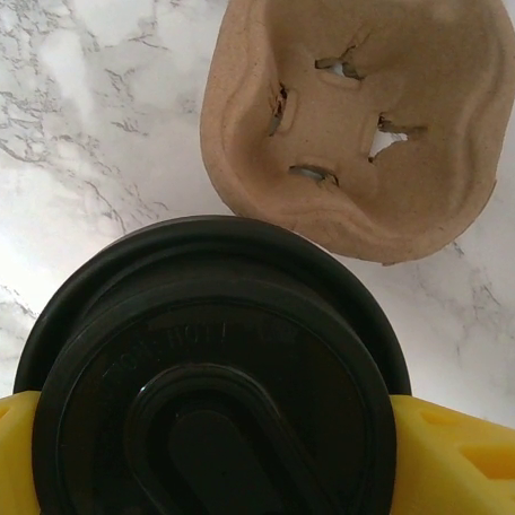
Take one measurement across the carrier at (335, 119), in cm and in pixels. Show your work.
Actual size ≈ 10.7 cm
Edge pixels: (201, 119), (508, 119)
Size in pixels = 508 − 201 = 307 px
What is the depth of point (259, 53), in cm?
15.0
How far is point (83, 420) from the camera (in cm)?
8.1
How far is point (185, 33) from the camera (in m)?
0.203
